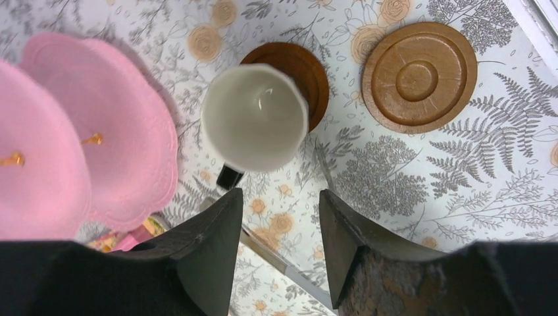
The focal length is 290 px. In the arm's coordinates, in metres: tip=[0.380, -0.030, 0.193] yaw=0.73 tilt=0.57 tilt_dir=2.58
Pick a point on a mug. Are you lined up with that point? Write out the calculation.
Mug: pixel (254, 106)
Spot straight below the gripper: (297, 155)
Error right in the picture ≈ -0.060 m
Error up in the picture ≈ 0.021 m
Picture right, in the arm's axes = (cos(yaw), sin(yaw)) = (cos(0.73), sin(0.73)) = (0.745, 0.667)
Picture up, in the arm's axes = (-sin(yaw), cos(yaw)) = (-0.667, 0.745)
Move = error right * picture right + error up * picture up = -0.060 * (0.745, 0.667) + 0.021 * (-0.667, 0.745) = (-0.059, -0.024) m
Goal = tip + move = (0.380, -0.030) + (-0.059, -0.024) = (0.321, -0.054) m
Length of the move = sqrt((-0.059)^2 + (-0.024)^2) = 0.064 m
Lined up (within 0.02 m)? 0.064 >= 0.02, so no
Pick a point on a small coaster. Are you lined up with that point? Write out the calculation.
Small coaster: pixel (285, 56)
Spot straight below the gripper: (297, 155)
Error right in the picture ≈ -0.028 m
Error up in the picture ≈ 0.074 m
Picture right, in the arm's axes = (cos(yaw), sin(yaw)) = (cos(0.73), sin(0.73)) = (0.745, 0.667)
Picture up, in the arm's axes = (-sin(yaw), cos(yaw)) = (-0.667, 0.745)
Move = error right * picture right + error up * picture up = -0.028 * (0.745, 0.667) + 0.074 * (-0.667, 0.745) = (-0.070, 0.036) m
Goal = tip + move = (0.380, -0.030) + (-0.070, 0.036) = (0.310, 0.006) m
Length of the move = sqrt((-0.070)^2 + 0.036^2) = 0.079 m
Lined up (within 0.02 m)? 0.079 >= 0.02, so no
